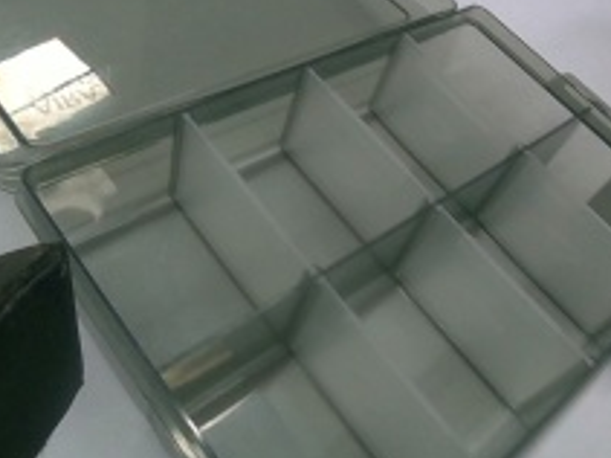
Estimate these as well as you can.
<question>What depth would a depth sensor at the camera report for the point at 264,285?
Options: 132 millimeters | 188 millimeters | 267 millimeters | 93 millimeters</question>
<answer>188 millimeters</answer>
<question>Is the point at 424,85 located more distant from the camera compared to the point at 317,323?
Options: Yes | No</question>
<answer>Yes</answer>
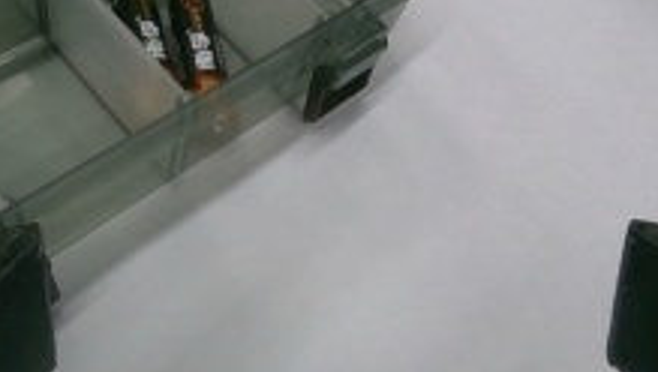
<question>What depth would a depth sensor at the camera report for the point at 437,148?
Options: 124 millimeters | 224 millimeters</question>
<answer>224 millimeters</answer>
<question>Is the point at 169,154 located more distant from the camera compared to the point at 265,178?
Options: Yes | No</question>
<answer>No</answer>
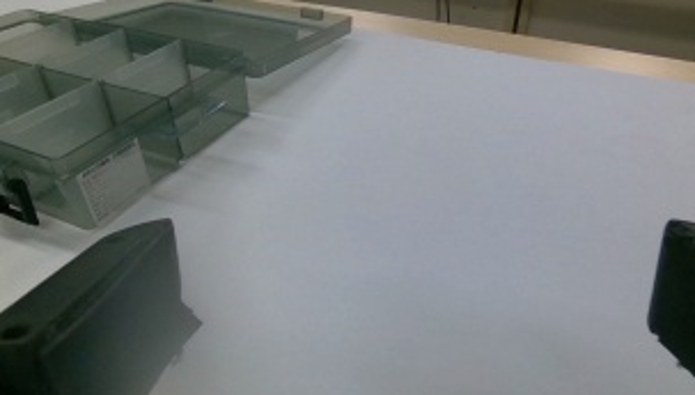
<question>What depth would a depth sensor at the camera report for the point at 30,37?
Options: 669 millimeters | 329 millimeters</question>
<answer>329 millimeters</answer>
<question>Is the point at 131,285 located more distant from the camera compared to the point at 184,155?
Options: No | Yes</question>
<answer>No</answer>
